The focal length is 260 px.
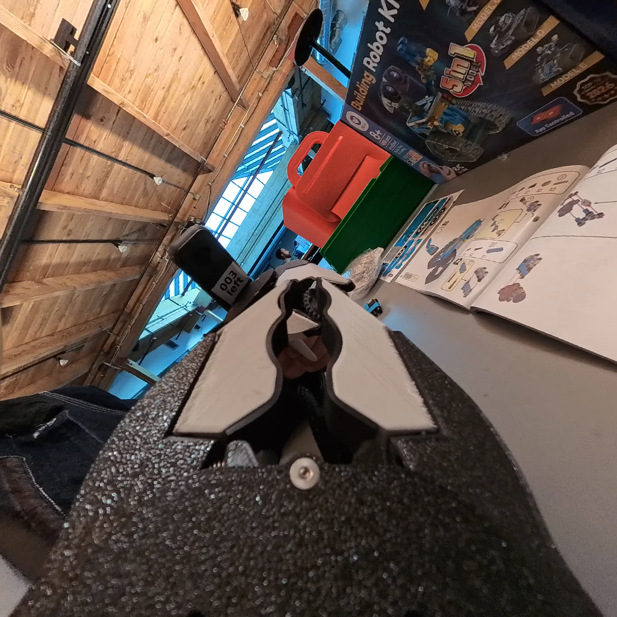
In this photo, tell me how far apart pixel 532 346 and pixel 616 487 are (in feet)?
0.239

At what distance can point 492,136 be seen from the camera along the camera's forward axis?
31.2 centimetres

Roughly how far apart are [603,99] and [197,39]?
4.748m

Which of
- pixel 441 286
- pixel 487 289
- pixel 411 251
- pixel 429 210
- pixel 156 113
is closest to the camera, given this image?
pixel 487 289

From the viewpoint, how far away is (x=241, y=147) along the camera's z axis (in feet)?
16.324

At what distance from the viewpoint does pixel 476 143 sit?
336 millimetres

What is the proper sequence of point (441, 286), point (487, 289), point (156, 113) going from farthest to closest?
1. point (156, 113)
2. point (441, 286)
3. point (487, 289)

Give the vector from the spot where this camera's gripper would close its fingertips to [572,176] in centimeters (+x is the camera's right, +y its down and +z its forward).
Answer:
(19.4, -8.1, 3.7)

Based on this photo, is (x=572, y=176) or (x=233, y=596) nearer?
(x=233, y=596)

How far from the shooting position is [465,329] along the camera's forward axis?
7.93 inches

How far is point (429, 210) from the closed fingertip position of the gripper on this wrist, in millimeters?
398

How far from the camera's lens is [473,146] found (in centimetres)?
34.4

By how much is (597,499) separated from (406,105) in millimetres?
420

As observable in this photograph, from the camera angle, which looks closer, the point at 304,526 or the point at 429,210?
the point at 304,526

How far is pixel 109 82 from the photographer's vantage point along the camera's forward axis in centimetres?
267.3

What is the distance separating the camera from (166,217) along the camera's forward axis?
4661 mm

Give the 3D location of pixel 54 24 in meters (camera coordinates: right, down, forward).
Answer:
(-1.995, -2.229, 2.030)

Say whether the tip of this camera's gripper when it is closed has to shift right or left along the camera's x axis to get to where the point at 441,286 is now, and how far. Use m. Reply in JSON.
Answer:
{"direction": "right", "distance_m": 0.126}

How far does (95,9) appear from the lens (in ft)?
6.080

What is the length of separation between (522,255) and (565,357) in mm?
78

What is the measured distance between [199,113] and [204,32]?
120.4 centimetres

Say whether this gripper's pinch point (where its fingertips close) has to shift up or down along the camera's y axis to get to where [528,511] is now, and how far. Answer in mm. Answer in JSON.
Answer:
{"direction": "down", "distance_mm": 54}

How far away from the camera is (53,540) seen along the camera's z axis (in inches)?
8.31

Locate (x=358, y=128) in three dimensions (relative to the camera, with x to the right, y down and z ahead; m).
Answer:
(0.089, -0.322, 0.462)

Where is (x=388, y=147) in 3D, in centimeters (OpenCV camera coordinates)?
(14.4, -29.0, 46.5)

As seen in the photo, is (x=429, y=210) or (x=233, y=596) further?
(x=429, y=210)

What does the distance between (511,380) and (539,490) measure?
55mm
